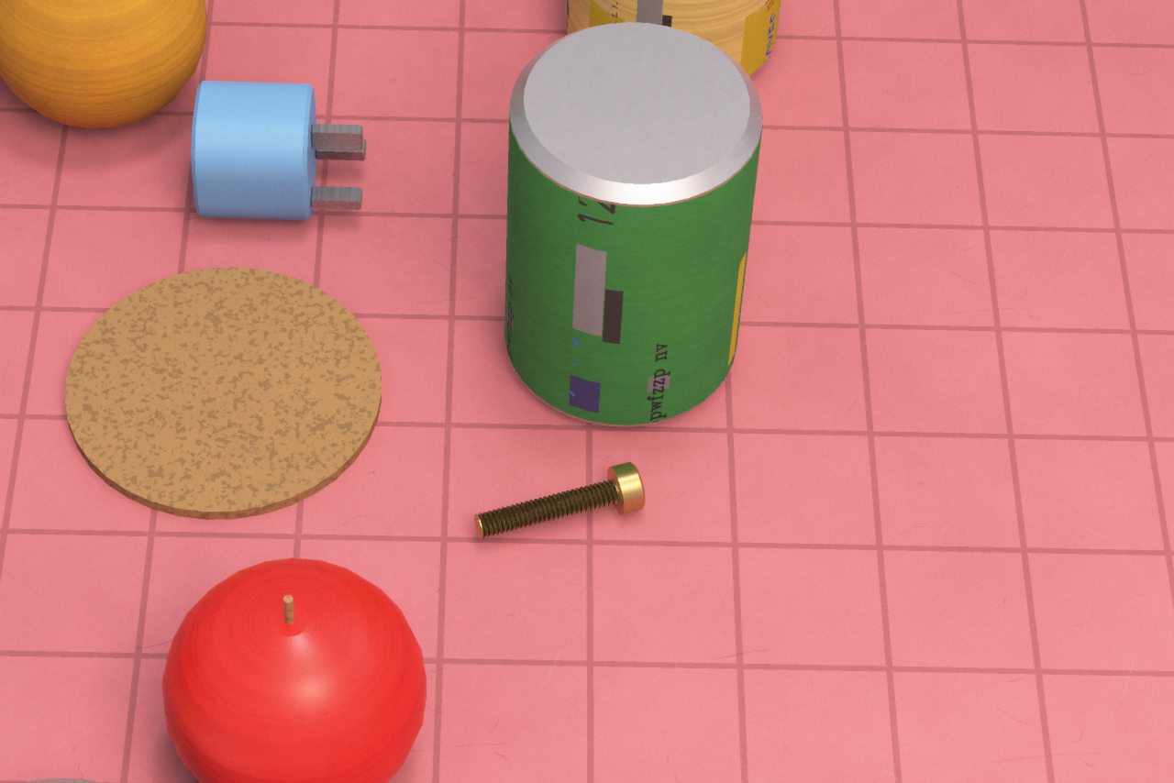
Prompt: Say the depth of the surface at <968, 93>. I need it in millimetres.
Response: 1021 millimetres

Prompt: For this image, determine the depth of the surface at <593, 60>. I need it in millimetres.
Response: 869 millimetres

Prompt: What's the as-the-crow-flies distance from the coaster seen at <223, 393> to the can seen at <628, 221>? I need it in millimetres.
Response: 155 millimetres

Prompt: Estimate how far the plug seen at <266, 152> lies from the bolt seen at <564, 503> in the physical scene. I need it in millimetres.
Response: 154 millimetres

Prompt: If I'm looking through this camera, how far away is the bolt seen at <564, 503>? I need it in millimetres.
Response: 891 millimetres

Prompt: Distance, the surface at <537, 32> to the surface at <339, 461>? I need it in millimetres.
Response: 203 millimetres

Prompt: Give me the range from the camera to the can seen at <628, 221>. I need it in millimetres.
Response: 844 millimetres

